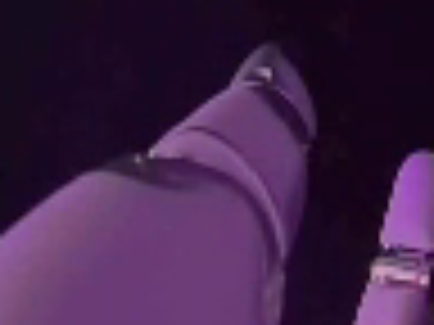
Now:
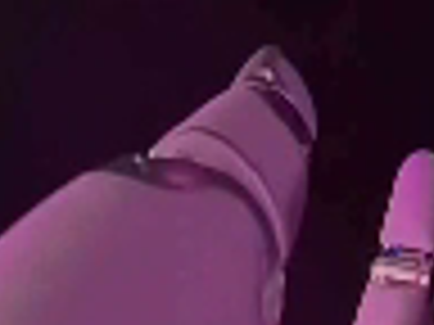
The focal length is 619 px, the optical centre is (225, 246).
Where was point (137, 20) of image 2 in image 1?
[138, 16]
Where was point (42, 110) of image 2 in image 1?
[43, 105]
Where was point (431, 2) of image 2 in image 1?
[431, 0]
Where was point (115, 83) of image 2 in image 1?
[115, 78]
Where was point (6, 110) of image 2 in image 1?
[7, 105]
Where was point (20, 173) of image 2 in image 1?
[20, 168]
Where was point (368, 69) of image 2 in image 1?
[367, 67]
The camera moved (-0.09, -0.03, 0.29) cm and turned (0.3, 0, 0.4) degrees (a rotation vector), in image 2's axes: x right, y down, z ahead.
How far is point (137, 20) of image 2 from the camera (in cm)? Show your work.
Same point in image 1: (138, 16)
Lens distortion: too large to triangulate
Depth ≈ 71.2 cm
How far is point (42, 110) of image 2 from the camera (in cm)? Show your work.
Same point in image 1: (43, 105)
Lens distortion: too large to triangulate
Depth ≈ 72.2 cm
